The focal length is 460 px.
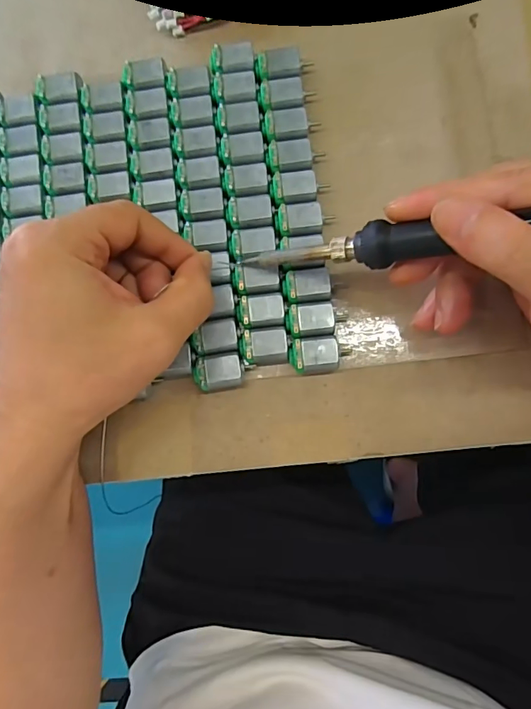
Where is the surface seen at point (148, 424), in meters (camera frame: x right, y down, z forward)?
(-0.069, 0.041, 0.269)

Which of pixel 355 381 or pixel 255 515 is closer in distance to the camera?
pixel 355 381

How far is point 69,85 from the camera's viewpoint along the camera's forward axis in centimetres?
28.0

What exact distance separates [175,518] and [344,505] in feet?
0.521

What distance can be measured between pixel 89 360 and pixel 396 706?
272 mm

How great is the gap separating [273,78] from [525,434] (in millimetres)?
250

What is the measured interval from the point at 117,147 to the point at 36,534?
8.59 inches

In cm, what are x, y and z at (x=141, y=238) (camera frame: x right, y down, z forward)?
(-6.0, -5.6, 22.2)

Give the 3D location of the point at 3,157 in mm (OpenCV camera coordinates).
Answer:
(-160, -120, 280)

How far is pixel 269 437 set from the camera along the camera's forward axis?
262 mm

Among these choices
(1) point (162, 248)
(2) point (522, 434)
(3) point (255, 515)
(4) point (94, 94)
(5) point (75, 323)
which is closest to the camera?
(5) point (75, 323)

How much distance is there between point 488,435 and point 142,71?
0.293m

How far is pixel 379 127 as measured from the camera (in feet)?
0.908

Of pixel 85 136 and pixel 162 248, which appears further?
pixel 85 136

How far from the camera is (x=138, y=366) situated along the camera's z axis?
197 millimetres

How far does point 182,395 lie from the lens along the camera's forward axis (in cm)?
27.0

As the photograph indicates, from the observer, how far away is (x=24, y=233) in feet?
0.604

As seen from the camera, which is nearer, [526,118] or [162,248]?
[162,248]

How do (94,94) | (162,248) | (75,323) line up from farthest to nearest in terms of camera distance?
(94,94) > (162,248) > (75,323)

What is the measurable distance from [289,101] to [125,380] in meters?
0.190

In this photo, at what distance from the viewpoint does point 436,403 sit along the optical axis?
255mm

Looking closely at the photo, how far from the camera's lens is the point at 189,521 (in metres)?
0.423

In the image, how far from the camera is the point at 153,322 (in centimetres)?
19.7
